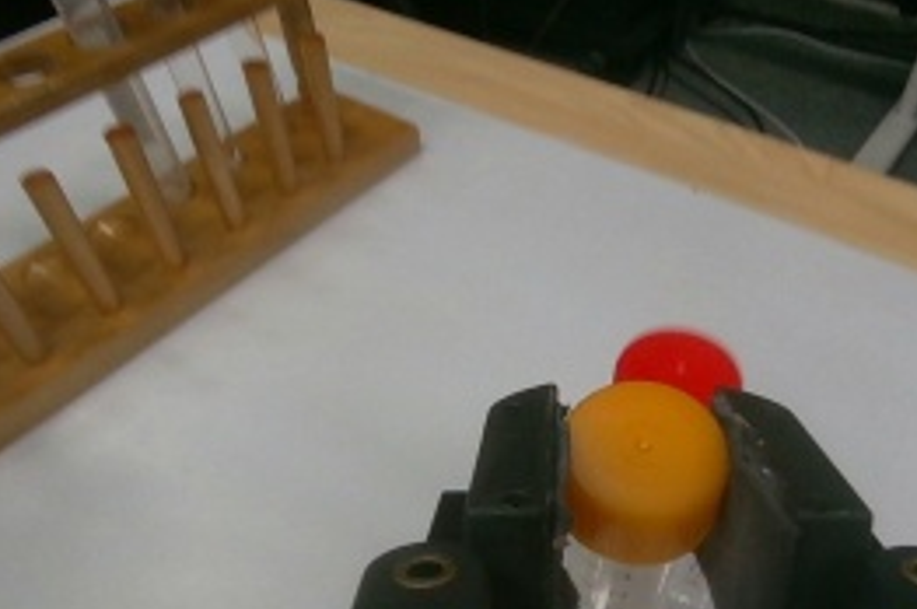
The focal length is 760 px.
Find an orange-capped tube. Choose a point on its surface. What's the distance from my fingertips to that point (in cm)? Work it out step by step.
Where the fingertips would meet: pixel (618, 456), depth ≈ 11.2 cm
Orange-capped tube: pixel (649, 456), depth ≈ 9.1 cm
Ahead = object depth - fingertip depth = 9.1 - 11.2 = -2.1 cm
Right of the fingertips ≈ 0.2 cm
Down from the fingertips ≈ -0.1 cm
Straight-line distance = √(ahead² + right² + down²) = √((-2.1)² + 0.2² + (-0.1)²) = 2.1 cm
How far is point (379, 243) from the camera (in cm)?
33.5
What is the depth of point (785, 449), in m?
0.085
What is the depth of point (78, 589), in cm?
22.9
